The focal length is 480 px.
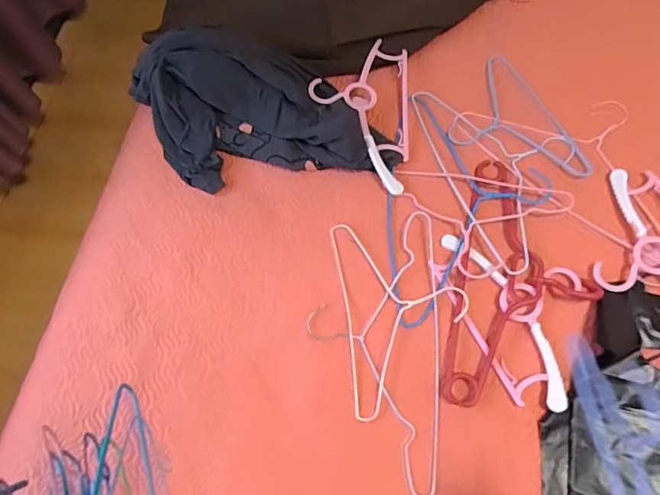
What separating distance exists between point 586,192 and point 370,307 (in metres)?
0.394

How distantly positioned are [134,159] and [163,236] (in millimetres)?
161

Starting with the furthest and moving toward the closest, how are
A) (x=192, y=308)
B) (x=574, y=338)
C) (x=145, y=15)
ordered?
(x=145, y=15)
(x=192, y=308)
(x=574, y=338)

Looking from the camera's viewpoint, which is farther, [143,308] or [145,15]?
[145,15]

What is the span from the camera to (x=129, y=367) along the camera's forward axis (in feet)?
2.319

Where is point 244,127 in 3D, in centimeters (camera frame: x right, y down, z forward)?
(-14.6, -20.4, 81.8)

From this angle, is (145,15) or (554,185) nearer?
(554,185)

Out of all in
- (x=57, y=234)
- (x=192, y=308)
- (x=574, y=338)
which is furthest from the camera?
(x=57, y=234)

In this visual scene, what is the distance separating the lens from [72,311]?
0.748 meters

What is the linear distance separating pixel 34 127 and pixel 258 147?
98.0 cm

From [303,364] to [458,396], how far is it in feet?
0.722

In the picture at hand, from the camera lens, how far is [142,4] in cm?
173.9

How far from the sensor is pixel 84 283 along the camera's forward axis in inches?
29.89

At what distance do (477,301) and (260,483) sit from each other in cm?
39.5

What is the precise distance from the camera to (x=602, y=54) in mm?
901

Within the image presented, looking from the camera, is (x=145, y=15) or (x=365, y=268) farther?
(x=145, y=15)

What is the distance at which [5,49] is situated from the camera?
1259 millimetres

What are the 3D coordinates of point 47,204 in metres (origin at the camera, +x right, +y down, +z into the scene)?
(-0.895, -0.137, 1.523)

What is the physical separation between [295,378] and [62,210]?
125.4 centimetres

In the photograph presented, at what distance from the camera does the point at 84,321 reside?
73.8 cm

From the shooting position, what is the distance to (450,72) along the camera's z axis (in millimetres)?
885

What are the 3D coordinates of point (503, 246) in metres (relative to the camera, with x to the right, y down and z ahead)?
(0.267, -0.002, 0.738)

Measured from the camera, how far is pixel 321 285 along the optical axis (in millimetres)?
729
